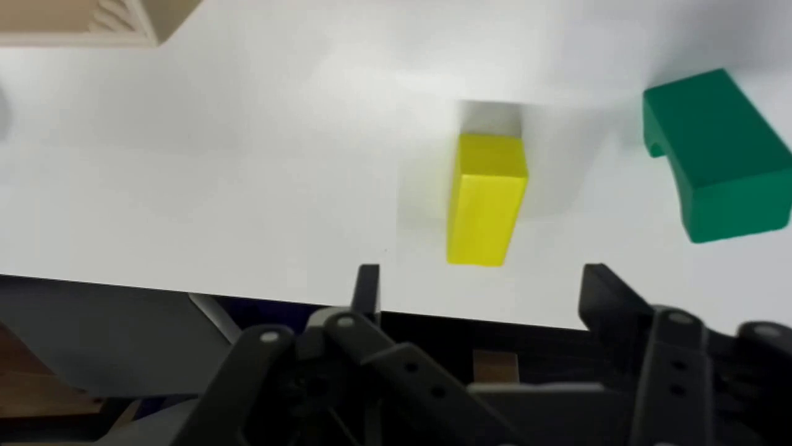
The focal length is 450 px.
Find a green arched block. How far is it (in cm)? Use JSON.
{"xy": [724, 142], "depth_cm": 15.5}
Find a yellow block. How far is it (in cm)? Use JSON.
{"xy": [486, 213], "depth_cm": 20.2}
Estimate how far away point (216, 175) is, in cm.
24.4
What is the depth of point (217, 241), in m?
0.285
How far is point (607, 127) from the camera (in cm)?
20.3
